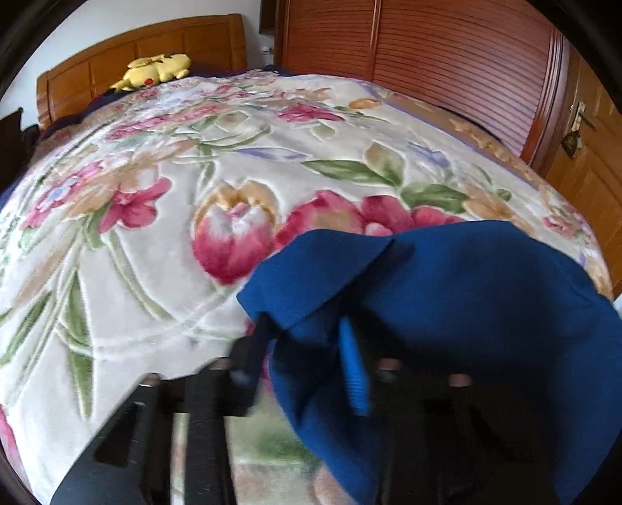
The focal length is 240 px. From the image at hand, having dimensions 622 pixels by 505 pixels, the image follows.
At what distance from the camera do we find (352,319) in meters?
0.107

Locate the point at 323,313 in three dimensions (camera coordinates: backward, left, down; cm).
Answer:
(-11.1, -0.9, 2.4)

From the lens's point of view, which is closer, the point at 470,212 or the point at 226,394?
the point at 226,394

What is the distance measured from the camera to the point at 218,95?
0.651 metres

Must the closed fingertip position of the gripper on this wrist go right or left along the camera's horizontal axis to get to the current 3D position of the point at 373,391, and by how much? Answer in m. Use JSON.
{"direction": "right", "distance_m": 0.021}

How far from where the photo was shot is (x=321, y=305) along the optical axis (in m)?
0.111

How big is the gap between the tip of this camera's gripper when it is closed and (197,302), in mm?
70

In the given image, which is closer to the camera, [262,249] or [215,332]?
[215,332]

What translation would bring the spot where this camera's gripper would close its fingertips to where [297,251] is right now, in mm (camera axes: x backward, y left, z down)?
(-3, 4, -40)

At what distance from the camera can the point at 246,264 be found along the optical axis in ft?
0.545

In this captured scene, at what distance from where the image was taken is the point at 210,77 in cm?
94.8

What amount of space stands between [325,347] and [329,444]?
0.048 m

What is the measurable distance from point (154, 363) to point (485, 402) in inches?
6.18

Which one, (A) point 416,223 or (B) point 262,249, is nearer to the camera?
(B) point 262,249

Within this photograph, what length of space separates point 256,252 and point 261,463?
139 mm

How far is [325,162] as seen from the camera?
28.3 cm

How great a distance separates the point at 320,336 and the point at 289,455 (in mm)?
64

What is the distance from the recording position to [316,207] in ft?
0.700

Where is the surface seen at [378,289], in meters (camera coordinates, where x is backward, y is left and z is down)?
(-0.121, -0.038, 0.014)

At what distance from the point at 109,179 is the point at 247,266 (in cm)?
29.5

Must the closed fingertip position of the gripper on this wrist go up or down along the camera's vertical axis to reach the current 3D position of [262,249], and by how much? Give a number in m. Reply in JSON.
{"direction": "up", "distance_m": 0.043}

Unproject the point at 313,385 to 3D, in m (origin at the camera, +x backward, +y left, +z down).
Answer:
(-0.101, -0.004, 0.058)

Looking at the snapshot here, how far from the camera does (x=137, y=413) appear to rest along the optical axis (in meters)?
0.053

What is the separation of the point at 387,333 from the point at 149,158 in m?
0.391

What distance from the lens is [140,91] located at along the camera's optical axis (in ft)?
2.508

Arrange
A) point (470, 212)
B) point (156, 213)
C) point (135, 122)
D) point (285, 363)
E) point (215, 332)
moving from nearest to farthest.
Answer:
point (285, 363) → point (215, 332) → point (156, 213) → point (470, 212) → point (135, 122)

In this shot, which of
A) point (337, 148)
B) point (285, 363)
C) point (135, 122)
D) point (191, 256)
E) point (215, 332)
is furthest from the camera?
point (135, 122)
